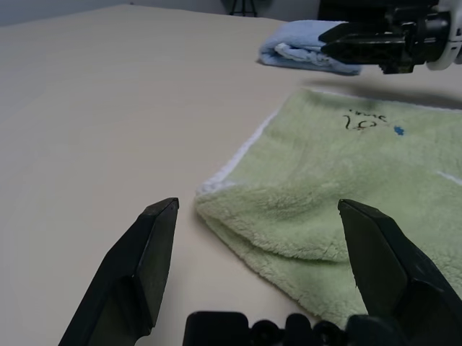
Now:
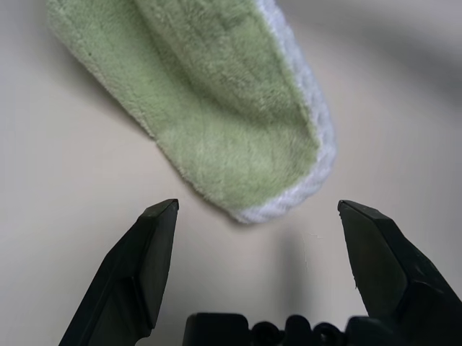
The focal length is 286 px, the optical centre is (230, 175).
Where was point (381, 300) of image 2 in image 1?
on the gripper
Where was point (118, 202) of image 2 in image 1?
hidden
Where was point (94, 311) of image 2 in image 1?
on the gripper
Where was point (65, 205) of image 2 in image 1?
hidden
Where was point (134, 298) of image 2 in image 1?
on the gripper
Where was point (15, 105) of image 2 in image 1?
hidden
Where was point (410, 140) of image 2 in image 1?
out of view
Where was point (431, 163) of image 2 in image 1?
out of view
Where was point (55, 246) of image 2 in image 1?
out of view
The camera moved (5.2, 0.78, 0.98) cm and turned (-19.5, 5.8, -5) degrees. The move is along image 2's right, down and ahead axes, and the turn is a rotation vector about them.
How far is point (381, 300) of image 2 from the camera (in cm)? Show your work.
Same point in image 1: it moves with the camera, so can't triangulate
Estimated depth ≈ 8.3 cm
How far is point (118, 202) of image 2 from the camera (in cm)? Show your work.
Same point in image 1: hidden, so can't triangulate
Estimated depth ≈ 17.1 cm
